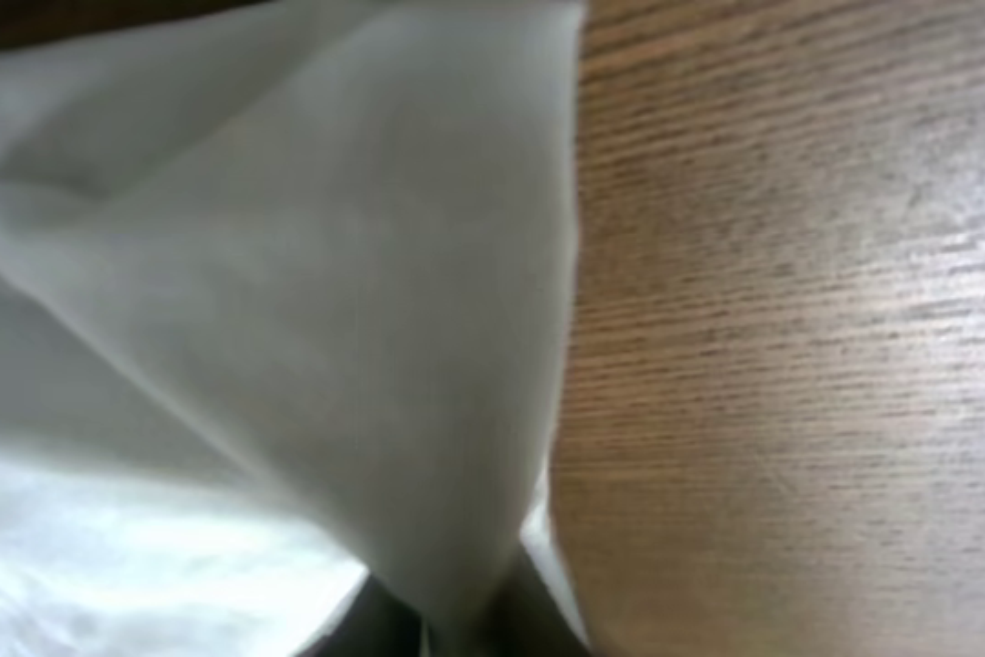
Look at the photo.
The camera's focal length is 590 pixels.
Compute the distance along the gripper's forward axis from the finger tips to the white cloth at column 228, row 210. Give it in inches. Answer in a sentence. The remaining forward travel before the fingers are even with the white cloth is 0.9 inches.
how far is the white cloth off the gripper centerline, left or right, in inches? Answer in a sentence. The arm's lateral step to align the jaws with the white cloth is 1.4 inches to the left.
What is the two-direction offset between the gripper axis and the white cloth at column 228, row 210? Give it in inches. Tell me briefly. Move 1.4 inches to the left and 1.9 inches up.
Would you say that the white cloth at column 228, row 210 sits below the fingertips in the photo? No.
